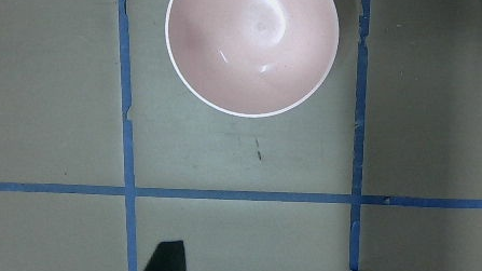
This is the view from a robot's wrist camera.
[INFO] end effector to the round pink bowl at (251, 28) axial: 0.337 m
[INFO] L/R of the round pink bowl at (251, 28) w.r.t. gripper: left
